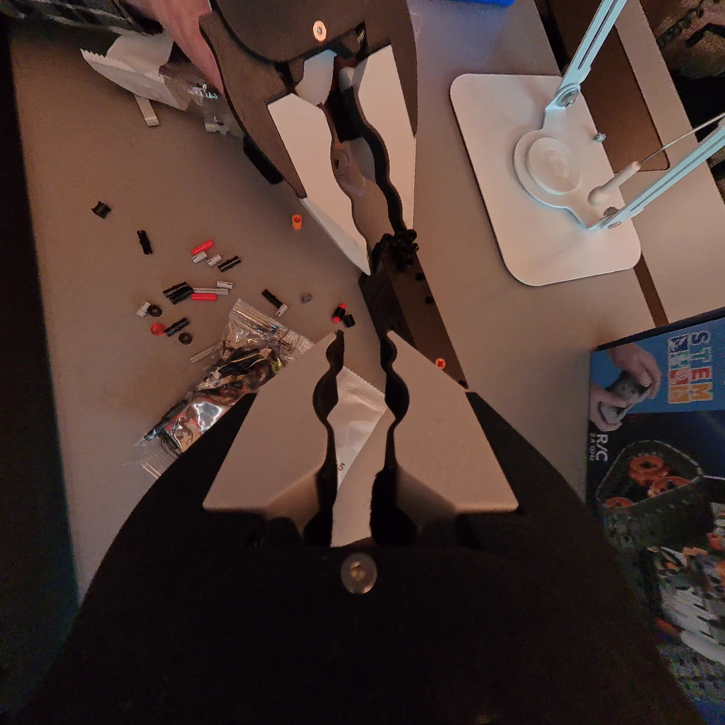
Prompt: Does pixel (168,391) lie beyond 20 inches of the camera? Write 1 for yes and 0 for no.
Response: 0

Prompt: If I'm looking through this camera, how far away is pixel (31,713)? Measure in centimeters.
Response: Roughly 3.9 centimeters.

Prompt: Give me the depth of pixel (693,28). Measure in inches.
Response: I'd estimate 66.1 inches.

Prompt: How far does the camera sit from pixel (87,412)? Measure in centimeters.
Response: I'd say 18.8 centimeters.

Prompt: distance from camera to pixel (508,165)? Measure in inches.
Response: 11.7 inches, roughly.

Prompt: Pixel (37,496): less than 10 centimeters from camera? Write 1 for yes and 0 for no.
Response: 0

